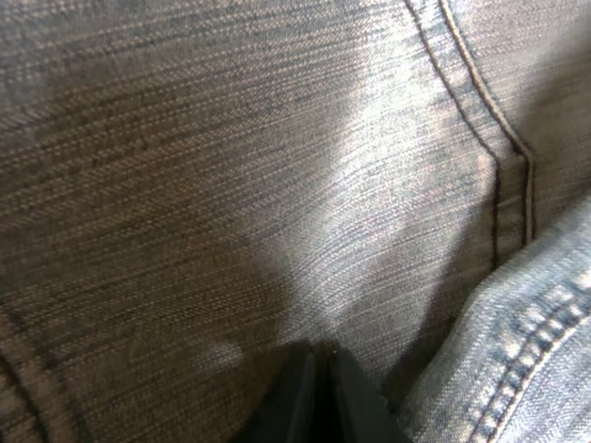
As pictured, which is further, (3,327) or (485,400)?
(485,400)

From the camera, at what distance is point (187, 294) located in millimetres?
84

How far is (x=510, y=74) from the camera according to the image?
0.10m

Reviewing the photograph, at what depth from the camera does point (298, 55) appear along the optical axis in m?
0.08

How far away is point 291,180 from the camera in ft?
0.28

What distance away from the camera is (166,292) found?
0.08m

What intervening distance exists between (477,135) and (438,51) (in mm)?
22

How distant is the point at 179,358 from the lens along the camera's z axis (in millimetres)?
85

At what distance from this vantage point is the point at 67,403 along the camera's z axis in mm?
82

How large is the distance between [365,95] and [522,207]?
5.6cm

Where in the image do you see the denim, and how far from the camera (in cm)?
[238, 160], 8.2 cm

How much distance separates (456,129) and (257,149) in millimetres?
48

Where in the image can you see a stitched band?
(581, 307)

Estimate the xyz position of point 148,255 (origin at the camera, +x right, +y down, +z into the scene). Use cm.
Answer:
(-2.9, 0.7, 8.1)

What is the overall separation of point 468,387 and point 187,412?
0.07 metres

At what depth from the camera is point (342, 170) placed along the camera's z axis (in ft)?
0.29

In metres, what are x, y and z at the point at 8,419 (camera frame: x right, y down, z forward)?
(-0.055, 0.038, 0.080)

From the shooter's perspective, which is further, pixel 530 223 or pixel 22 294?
pixel 530 223
